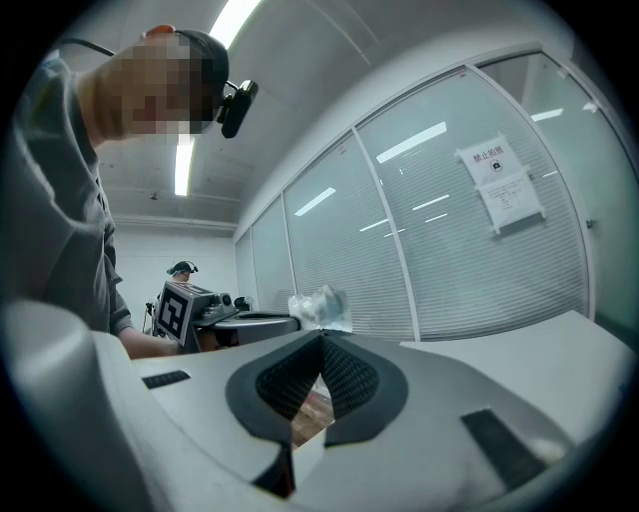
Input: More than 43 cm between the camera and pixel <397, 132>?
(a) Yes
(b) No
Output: a
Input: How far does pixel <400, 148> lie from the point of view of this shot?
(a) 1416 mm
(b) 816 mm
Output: b
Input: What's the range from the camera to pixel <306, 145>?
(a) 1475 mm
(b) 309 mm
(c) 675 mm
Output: a
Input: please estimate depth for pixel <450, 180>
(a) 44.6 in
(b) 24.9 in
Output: b
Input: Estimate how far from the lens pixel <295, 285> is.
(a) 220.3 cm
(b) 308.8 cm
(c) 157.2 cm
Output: c
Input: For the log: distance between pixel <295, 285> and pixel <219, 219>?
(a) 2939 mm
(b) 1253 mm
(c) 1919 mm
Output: a
